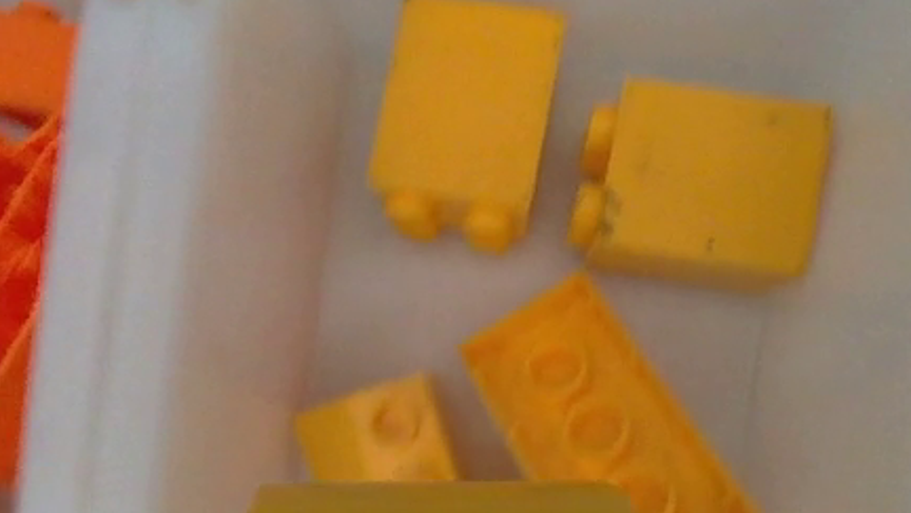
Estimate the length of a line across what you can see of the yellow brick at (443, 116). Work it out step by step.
True span ≈ 3.0 cm
Endpoints: (383, 105), (542, 136)
Span in pixels = √((542 − 383)² + (136 − 105)²) = 162 px
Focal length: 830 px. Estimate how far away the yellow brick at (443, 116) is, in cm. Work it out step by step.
Depth = focal length × true span ÷ span in pixels = 830 × 3.0 ÷ 162 = 15.4 cm
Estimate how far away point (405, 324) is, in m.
0.190
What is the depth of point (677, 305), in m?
0.182
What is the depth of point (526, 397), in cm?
16.5
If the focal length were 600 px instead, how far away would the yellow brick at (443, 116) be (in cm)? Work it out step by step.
Depth = focal length × true span ÷ span in pixels = 600 × 3.0 ÷ 162 = 11.1 cm
